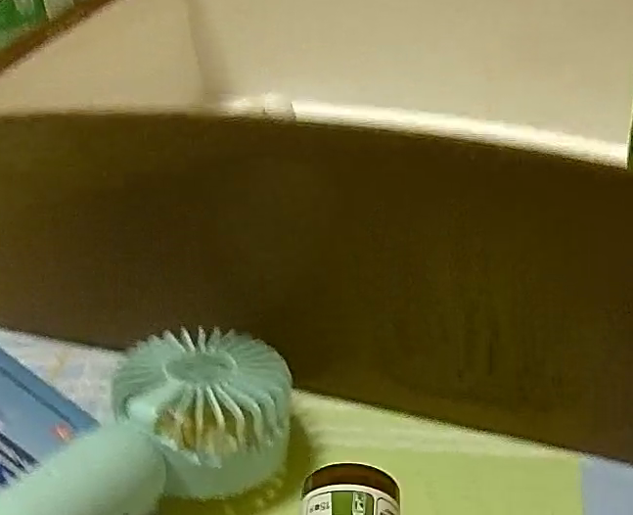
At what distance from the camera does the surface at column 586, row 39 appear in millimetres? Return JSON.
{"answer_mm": 391}
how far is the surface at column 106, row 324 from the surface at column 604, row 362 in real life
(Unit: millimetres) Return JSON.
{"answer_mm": 203}
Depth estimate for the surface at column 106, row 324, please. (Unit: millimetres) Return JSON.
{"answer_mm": 308}
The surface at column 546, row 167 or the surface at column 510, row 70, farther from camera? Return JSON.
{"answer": "surface at column 510, row 70"}
